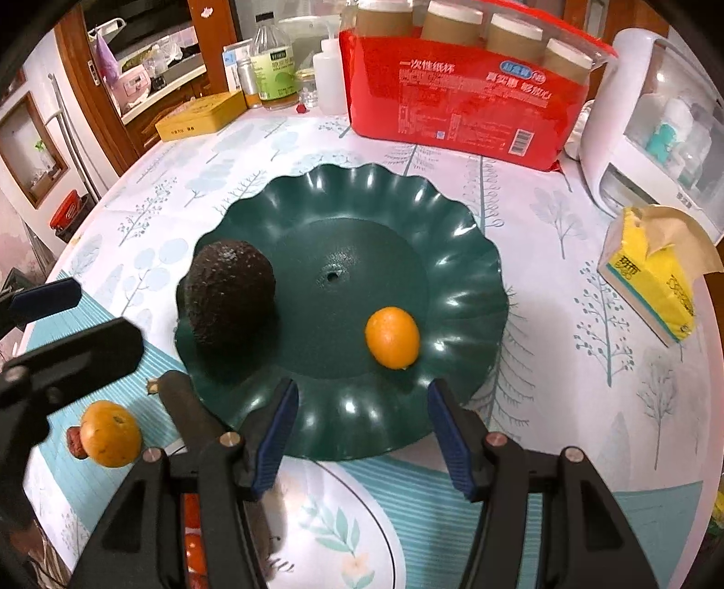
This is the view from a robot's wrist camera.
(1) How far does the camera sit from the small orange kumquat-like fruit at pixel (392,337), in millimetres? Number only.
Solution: 155
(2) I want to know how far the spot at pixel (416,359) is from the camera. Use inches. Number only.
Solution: 6.7
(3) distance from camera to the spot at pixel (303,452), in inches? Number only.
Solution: 5.1
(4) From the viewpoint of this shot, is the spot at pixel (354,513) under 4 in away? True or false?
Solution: false
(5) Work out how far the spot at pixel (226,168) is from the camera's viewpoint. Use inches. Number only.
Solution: 12.3
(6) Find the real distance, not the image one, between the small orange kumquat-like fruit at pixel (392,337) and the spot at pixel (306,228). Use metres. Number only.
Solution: 0.132
